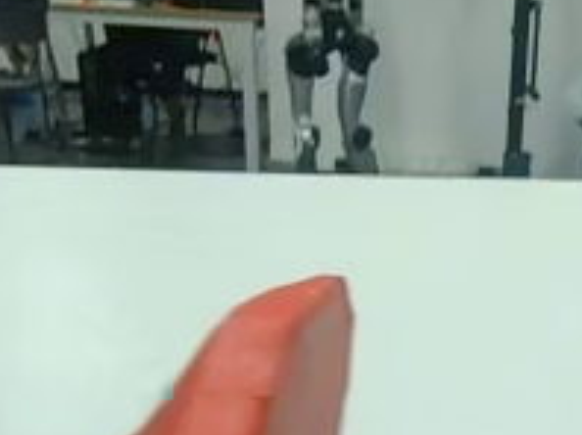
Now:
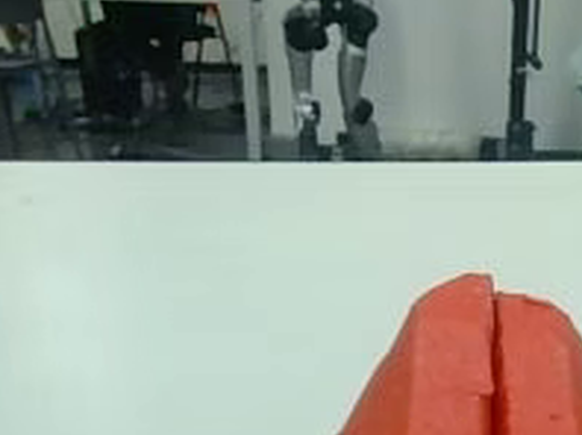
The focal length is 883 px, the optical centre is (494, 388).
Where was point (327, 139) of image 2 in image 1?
[326, 165]
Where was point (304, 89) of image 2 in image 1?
[304, 115]
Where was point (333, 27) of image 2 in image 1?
[334, 55]
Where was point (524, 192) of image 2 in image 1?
[521, 206]
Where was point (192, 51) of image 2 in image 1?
[194, 75]
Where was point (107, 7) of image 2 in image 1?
[110, 30]
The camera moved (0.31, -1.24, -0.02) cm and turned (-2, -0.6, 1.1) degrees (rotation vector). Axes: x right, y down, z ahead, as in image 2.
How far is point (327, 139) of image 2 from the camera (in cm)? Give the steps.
Same point in image 1: (326, 165)
Lens distortion: small
With the camera's turn undone = (326, 165) rotated by (2, 0.6, -1.1) degrees = (329, 136)
Parallax in y = 136 − 139 = -3 px, too small to triangulate
Estimated depth ≈ 273.3 cm
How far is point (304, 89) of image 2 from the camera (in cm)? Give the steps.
Same point in image 1: (304, 115)
Lens distortion: small
With the camera's turn undone = (304, 115) rotated by (2, 0.6, -1.1) degrees = (306, 85)
Parallax in y = 85 − 89 = -4 px, too small to triangulate
Estimated depth ≈ 264.6 cm
